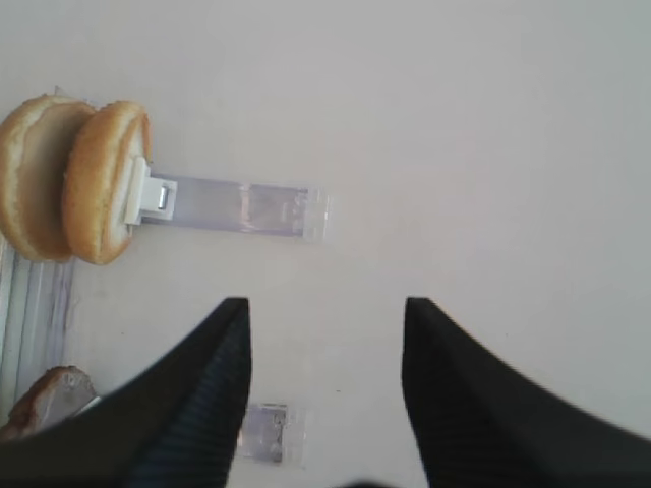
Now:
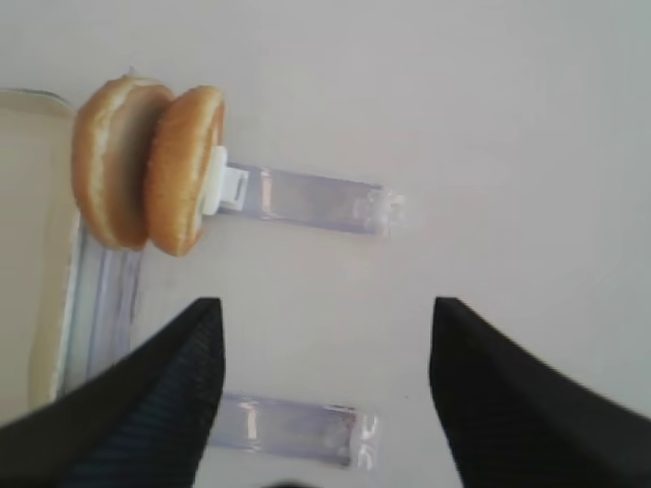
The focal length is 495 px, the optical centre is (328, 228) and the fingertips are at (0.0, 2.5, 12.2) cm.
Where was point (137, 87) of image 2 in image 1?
[55, 104]
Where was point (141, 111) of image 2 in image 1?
[60, 126]
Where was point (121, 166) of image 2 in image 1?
[38, 179]
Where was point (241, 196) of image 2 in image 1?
[169, 206]
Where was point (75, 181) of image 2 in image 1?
out of view
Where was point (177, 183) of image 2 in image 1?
[90, 192]
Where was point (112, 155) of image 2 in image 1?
[27, 169]
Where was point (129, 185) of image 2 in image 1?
[48, 198]
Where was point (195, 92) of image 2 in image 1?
[112, 106]
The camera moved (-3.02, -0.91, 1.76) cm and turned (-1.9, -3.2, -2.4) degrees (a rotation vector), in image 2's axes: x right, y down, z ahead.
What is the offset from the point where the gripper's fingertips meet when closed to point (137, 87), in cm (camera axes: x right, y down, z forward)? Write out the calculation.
Match in image 1: (55, 104)
Lens distortion: small
Without the rotation = (55, 104) rotated by (1.9, 3.2, 2.4) degrees = (93, 80)
Disparity in x = 93 − 137 = -44 px
Pixels from centre = 93 − 328 = -235 px
Depth = (focal length × move right − pixels from centre × move ahead) / disparity = (495 × (-3.02) − (-235) × 1.76) / (-44) = (-1494.9 − (-413.6)) / (-44) = -1081.3 / (-44) = 24.6 cm
Right of the camera ≈ -9.3 cm
Down from the camera ≈ -6.9 cm
From the fingertips = (right, down, depth) − fingertips = (-9.3, -6.9, 24.6) − (0.0, 2.5, 12.2) = (-9.3, -9.4, 12.4) cm
Between the fingers? no
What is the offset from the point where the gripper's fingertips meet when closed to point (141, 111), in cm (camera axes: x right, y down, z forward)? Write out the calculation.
Match in image 1: (60, 126)
Lens distortion: small
Without the rotation = (60, 126) rotated by (1.9, 3.2, 2.4) degrees = (98, 101)
Disparity in x = 98 − 141 = -43 px
Pixels from centre = 98 − 328 = -230 px
Depth = (focal length × move right − pixels from centre × move ahead) / disparity = (495 × (-3.02) − (-230) × 1.76) / (-43) = (-1494.9 − (-404.8)) / (-43) = -1090.1 / (-43) = 25.4 cm
Right of the camera = (x − centre x) × depth / focal length = (141 − 328) × 25.4 / 495 = -9.6 cm
Down from the camera = (y − centre y) × depth / focal length = (111 − 228) × 25.4 / 495 = -6.0 cm
From the fingertips = (right, down, depth) − fingertips = (-9.6, -6.0, 25.4) − (0.0, 2.5, 12.2) = (-9.6, -8.5, 13.2) cm
Between the fingers? no
